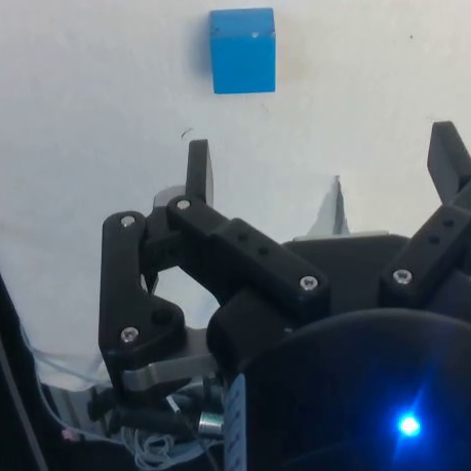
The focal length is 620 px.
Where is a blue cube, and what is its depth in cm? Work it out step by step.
Pixel: (243, 50)
Endpoints: (240, 10), (244, 93)
Size in pixels = sqrt((244 - 240)^2 + (93 - 10)^2) = 83 px
True size ≈ 6.5 cm
Depth = focal length * true size / size in pixels = 620 * 6.5 / 83 = 48.6 cm
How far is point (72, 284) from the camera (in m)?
0.734
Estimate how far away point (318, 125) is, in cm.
58.4
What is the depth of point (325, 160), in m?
0.611
